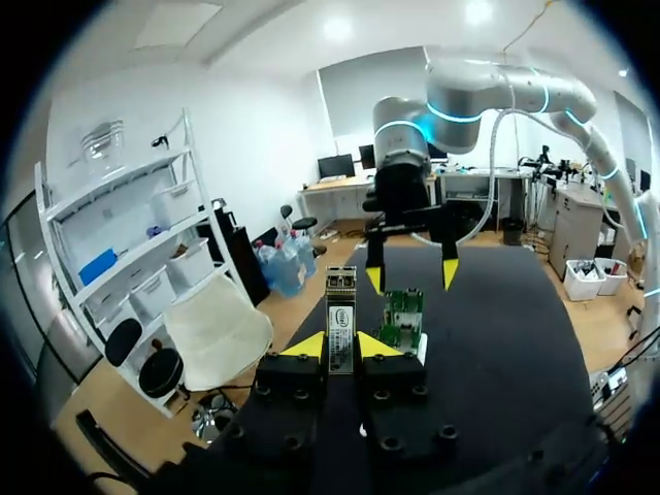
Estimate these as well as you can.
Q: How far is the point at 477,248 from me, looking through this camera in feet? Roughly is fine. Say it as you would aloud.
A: Two feet
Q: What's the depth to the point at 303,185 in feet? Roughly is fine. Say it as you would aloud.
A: Ten feet
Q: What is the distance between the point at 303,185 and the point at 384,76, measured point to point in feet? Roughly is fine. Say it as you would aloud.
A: Seven feet
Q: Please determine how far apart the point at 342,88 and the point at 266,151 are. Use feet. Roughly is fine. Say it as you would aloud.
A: Five feet
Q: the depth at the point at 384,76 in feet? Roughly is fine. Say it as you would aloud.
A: Seven feet
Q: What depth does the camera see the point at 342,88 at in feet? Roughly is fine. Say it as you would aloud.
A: Eight feet
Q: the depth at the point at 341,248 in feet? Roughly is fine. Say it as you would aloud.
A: Nine feet
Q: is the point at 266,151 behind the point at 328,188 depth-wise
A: Nope
